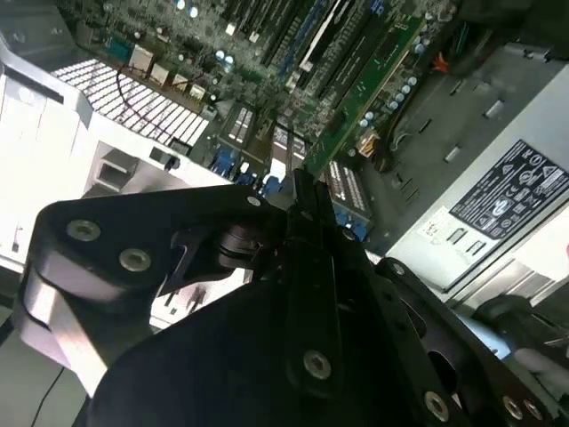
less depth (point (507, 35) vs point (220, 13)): Point (507, 35)
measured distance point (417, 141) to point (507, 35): 97 mm
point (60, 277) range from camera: 70 mm
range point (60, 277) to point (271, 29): 310 mm
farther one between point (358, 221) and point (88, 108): Point (358, 221)
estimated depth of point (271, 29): 321 mm
